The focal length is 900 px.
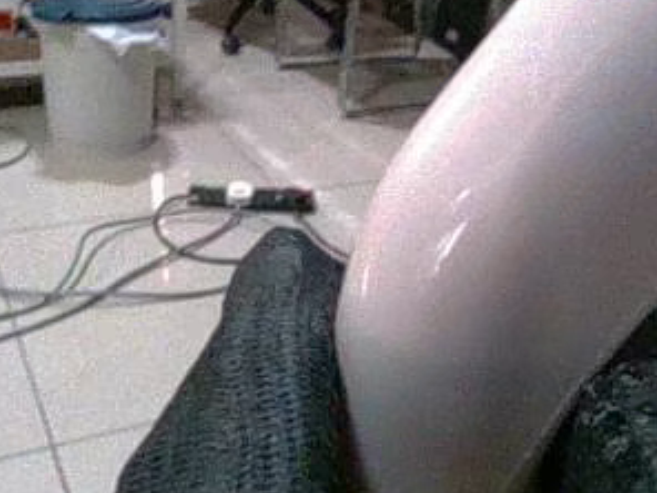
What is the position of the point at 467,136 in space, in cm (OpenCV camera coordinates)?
(1.0, -0.8, 6.5)

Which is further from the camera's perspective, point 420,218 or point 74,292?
point 74,292

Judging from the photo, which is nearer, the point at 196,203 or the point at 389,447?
the point at 389,447

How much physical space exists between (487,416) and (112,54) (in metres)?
1.59

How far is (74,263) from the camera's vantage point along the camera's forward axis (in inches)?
54.51

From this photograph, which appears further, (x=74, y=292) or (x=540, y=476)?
(x=74, y=292)

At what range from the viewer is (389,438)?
71mm

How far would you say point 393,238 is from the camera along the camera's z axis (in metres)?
0.07

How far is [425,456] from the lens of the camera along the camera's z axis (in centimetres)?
7.0

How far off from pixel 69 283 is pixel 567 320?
52.54 inches

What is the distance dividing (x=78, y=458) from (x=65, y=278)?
37.1 cm

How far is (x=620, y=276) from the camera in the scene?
0.06 m

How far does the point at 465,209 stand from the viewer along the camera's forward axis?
6.3 cm

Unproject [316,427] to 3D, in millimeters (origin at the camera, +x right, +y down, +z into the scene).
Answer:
(-1, 13, 67)

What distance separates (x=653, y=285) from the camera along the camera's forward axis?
6.4cm

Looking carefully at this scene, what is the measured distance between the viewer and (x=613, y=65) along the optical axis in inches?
2.34

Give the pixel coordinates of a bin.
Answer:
(105, 58)
